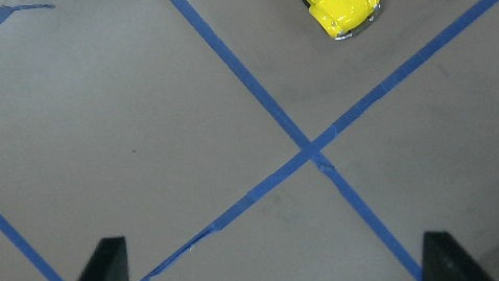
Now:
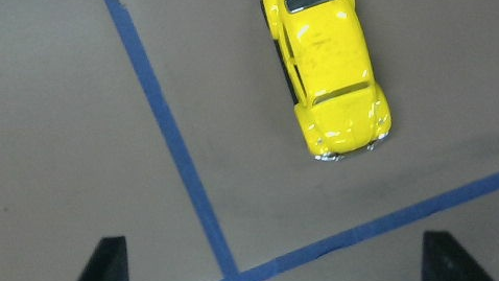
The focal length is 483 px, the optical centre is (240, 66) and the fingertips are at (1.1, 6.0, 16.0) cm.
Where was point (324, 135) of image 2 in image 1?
[335, 20]
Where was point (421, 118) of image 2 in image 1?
out of view
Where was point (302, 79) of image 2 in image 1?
out of view
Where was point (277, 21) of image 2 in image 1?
out of view
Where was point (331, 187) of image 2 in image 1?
[354, 58]
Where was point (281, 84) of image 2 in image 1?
out of view
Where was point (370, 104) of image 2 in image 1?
out of view
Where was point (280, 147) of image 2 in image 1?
[308, 42]
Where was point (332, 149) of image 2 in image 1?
[345, 29]
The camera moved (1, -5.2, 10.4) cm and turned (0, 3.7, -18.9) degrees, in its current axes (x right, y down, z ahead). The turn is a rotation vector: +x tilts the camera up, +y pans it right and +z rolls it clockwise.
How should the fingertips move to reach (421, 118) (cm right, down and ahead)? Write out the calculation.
Same point in image 1: out of view, so can't triangulate
Depth ≈ 27.8 cm
Right of the camera = (x - centre x) * depth / focal length = (421 - 240) * 27.8 / 483 = 10.4 cm
Down from the camera = (y - centre y) * depth / focal length = (118 - 66) * 27.8 / 483 = 3.0 cm
From the fingertips = (right, down, depth) - fingertips = (10.4, 3.0, 27.8) - (1.1, 6.0, 16.0) = (9.3, -3.0, 11.8) cm
If I closed now, would that point be between the fingertips? no
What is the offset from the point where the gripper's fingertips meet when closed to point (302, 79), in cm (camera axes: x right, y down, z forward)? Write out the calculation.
Same point in image 1: out of view, so can't triangulate
Depth ≈ 24.7 cm
Right of the camera = (x - centre x) * depth / focal length = (302 - 240) * 24.7 / 483 = 3.2 cm
Down from the camera = (y - centre y) * depth / focal length = (79 - 66) * 24.7 / 483 = 0.7 cm
From the fingertips = (right, down, depth) - fingertips = (3.2, 0.7, 24.7) - (1.1, 6.0, 16.0) = (2.1, -5.3, 8.7) cm
If I closed now, would that point be between the fingertips? no
